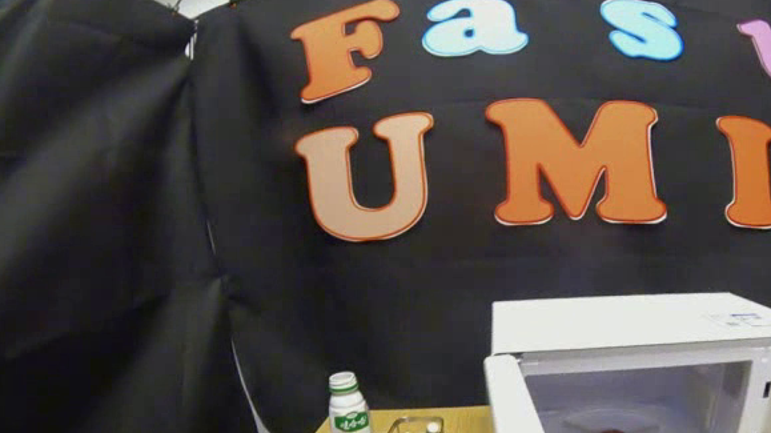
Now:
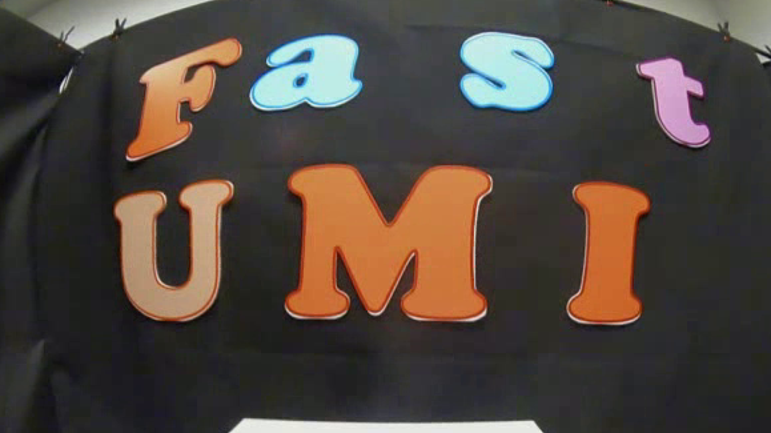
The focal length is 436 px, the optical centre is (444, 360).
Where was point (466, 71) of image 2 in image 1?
[611, 28]
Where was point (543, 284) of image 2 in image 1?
[702, 196]
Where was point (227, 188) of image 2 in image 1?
[426, 119]
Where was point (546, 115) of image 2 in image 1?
[683, 63]
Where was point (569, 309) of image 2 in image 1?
[727, 215]
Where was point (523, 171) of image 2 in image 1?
[676, 106]
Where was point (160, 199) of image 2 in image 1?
[351, 133]
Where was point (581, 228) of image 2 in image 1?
[727, 151]
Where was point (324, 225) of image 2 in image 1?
[524, 146]
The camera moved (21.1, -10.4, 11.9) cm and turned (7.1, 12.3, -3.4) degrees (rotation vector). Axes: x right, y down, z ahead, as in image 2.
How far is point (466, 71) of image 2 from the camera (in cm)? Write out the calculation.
Same point in image 1: (611, 28)
Lens distortion: too large to triangulate
Estimated depth ≈ 64.1 cm
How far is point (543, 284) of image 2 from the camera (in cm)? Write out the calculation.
Same point in image 1: (702, 196)
Lens distortion: too large to triangulate
Estimated depth ≈ 73.6 cm
